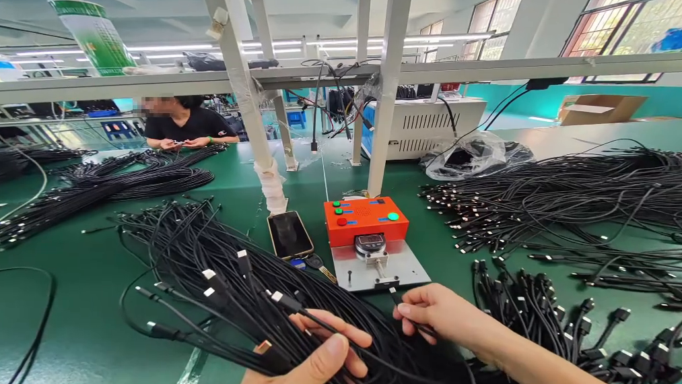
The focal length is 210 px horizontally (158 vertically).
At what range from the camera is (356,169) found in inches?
36.22

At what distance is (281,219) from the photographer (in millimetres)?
659

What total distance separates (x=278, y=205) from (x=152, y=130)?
4.405 feet

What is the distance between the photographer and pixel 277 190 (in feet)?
1.861

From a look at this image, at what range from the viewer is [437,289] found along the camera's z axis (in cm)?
29.8

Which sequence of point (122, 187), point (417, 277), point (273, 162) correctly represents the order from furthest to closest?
point (122, 187)
point (273, 162)
point (417, 277)

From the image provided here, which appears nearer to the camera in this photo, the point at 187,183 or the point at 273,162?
the point at 273,162

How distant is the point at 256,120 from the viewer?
0.410 m

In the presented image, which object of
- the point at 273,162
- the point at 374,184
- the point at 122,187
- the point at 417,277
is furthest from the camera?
the point at 122,187

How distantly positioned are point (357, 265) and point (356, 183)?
23.00 inches

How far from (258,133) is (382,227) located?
36.5cm

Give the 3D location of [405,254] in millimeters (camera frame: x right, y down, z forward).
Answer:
(121, 156, 432)

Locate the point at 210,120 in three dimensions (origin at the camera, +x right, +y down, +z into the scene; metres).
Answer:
(-0.842, -0.614, 1.269)

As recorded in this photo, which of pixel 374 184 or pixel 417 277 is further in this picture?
pixel 374 184

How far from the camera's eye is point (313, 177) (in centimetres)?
92.4

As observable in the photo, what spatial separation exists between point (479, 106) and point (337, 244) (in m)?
0.853

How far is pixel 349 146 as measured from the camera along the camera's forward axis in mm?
1126

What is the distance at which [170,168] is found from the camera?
0.892 metres

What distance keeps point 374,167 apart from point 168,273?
52.1 cm

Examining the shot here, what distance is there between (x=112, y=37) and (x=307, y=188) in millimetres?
803

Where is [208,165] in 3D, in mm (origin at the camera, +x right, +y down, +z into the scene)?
(-636, -171, 976)

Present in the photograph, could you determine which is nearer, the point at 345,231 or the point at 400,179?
the point at 345,231

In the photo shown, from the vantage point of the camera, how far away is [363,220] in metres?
0.432
